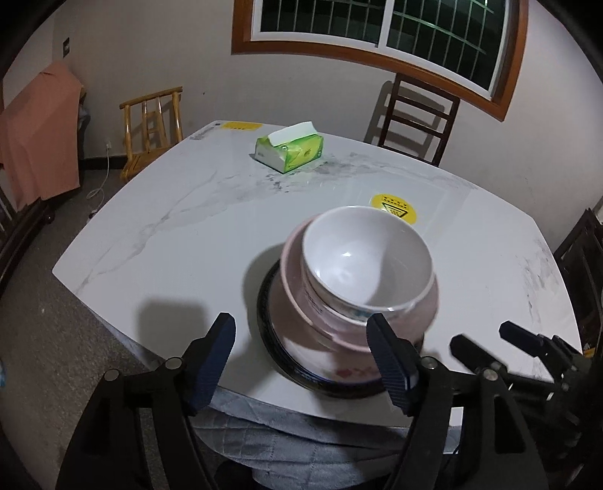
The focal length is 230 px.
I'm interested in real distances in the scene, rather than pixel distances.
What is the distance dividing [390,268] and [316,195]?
0.249 metres

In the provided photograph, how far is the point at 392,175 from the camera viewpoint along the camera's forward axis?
52.7 centimetres

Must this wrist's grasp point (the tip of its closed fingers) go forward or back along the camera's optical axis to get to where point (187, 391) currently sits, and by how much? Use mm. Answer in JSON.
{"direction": "back", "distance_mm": 67}

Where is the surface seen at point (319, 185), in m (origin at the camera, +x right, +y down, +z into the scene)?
(0.038, -0.145, 0.456)

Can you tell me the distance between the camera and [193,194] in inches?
15.99

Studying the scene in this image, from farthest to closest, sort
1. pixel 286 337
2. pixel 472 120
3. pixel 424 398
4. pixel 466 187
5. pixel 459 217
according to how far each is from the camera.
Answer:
1. pixel 472 120
2. pixel 466 187
3. pixel 459 217
4. pixel 286 337
5. pixel 424 398

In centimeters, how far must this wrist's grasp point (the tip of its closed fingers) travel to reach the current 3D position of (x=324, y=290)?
3.8

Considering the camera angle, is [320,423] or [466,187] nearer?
[320,423]

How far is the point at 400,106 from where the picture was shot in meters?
0.942

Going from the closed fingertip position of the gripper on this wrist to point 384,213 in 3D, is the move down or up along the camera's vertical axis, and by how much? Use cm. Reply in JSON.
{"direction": "up", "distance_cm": 7.8}

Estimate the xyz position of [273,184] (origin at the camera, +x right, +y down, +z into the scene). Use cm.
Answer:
(-5.4, -14.2, 44.3)

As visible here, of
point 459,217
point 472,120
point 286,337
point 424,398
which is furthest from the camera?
point 472,120

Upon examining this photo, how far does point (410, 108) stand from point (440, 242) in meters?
0.978

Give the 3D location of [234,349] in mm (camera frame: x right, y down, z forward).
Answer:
(-74, 104, 239)

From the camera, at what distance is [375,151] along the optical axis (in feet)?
2.021

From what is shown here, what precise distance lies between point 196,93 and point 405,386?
61.27 inches

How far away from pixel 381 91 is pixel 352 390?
1.253 meters

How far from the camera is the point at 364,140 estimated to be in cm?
113.8

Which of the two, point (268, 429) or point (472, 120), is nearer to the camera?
point (268, 429)

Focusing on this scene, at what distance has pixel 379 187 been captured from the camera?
0.478 metres

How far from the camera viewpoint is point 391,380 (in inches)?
3.12

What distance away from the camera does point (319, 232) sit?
0.210 metres

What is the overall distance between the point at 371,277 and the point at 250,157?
426 mm

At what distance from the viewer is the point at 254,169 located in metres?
0.478

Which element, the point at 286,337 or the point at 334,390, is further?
the point at 286,337

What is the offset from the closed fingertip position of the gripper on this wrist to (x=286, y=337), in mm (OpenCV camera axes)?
(-14, 45, 88)

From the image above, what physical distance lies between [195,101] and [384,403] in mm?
1585
